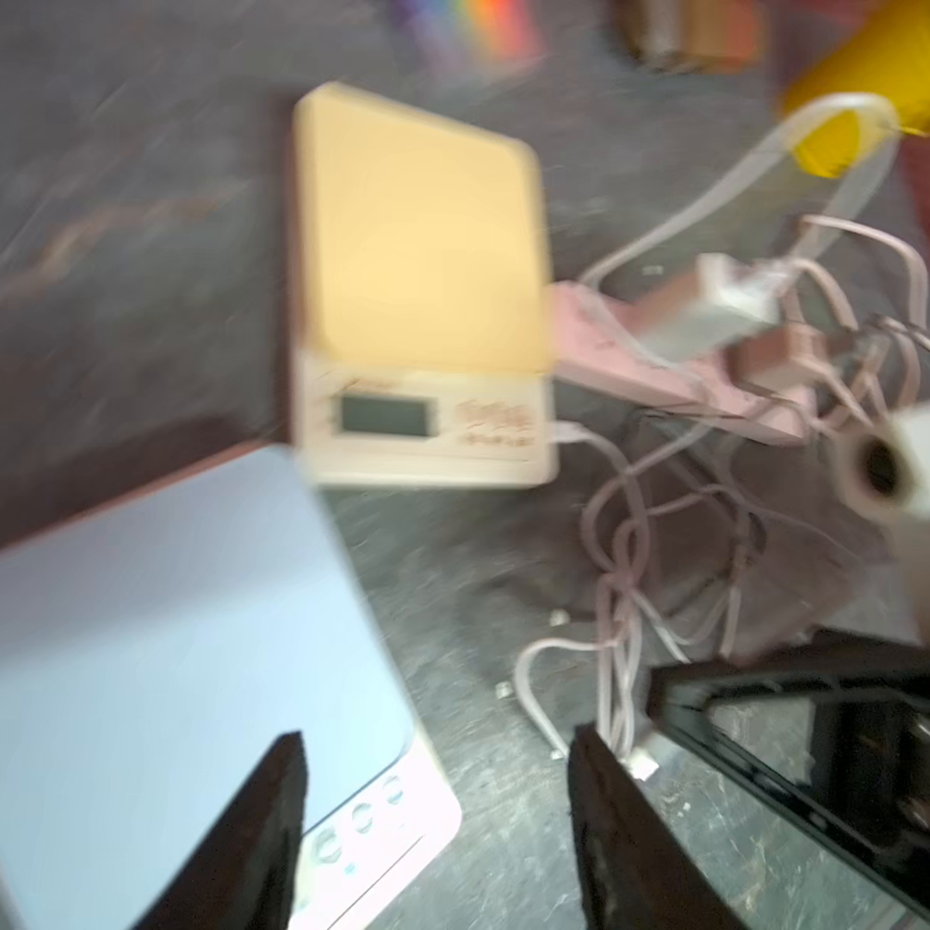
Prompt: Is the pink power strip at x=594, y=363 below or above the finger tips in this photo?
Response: Above.

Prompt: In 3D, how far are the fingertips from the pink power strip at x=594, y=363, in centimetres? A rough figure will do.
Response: 24 cm.

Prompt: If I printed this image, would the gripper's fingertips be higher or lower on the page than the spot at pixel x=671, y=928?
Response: Higher.

